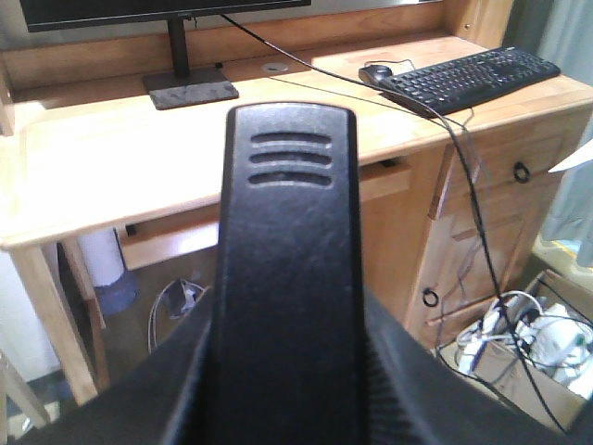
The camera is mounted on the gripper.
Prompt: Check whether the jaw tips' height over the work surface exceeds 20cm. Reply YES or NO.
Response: YES.

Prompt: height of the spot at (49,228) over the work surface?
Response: 0.0cm.

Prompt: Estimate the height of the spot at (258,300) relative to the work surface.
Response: 32.4cm.

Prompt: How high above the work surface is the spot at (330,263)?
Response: 32.8cm.

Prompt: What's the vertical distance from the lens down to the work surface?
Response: 39.6cm.

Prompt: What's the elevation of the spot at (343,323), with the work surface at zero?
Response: 32.1cm.

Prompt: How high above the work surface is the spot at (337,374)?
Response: 31.7cm.

